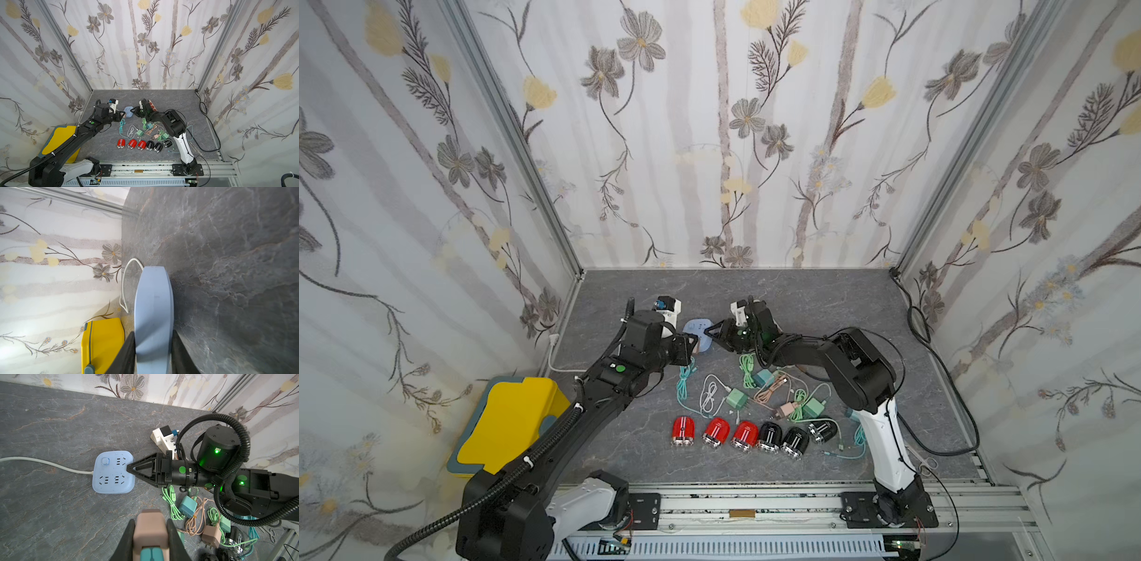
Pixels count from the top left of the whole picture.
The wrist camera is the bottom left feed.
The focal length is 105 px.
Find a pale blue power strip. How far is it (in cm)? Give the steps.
Pixel: (113, 472)
Edges: (113, 451), (113, 494)
Span in the image = 494 - 451 = 43 px
Actual span ~ 10.2 cm
Distance from the camera = focal length * actual span / span in the image = 105 * 10.2 / 43 = 24.9 cm
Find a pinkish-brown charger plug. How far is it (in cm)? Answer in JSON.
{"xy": [150, 529], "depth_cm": 7.8}
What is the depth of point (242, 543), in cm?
29.1
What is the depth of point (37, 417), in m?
0.278
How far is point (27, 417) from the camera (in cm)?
26.8
